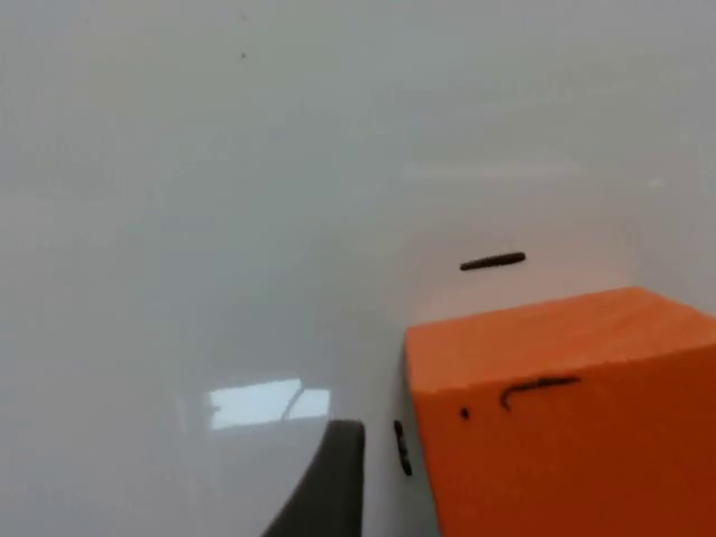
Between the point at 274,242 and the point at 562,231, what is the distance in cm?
6.1

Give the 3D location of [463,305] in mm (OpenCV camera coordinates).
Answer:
(23, 4, 147)

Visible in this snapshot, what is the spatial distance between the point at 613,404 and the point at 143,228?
102 millimetres

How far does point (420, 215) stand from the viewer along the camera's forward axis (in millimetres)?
146

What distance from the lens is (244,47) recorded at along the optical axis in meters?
0.144

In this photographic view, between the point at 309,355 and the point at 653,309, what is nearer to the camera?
the point at 653,309

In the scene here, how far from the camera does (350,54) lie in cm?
14.3

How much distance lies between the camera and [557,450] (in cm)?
9.9

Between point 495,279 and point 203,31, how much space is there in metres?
0.081

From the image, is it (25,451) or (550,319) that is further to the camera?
(25,451)

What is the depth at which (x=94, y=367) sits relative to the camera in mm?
154

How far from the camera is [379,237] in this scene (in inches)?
5.77

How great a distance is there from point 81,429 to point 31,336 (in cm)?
2.4

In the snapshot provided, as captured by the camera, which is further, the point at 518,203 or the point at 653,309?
the point at 518,203

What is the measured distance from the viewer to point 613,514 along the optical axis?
99 millimetres

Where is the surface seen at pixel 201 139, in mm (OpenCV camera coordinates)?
(-33, -32, 146)

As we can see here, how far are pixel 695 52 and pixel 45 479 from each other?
16.8cm

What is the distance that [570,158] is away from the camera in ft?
0.467

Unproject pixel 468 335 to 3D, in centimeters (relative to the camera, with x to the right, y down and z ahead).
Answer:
(2.1, 0.9, 13.0)

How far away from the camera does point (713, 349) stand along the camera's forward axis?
0.314 ft

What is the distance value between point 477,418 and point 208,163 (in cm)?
8.3
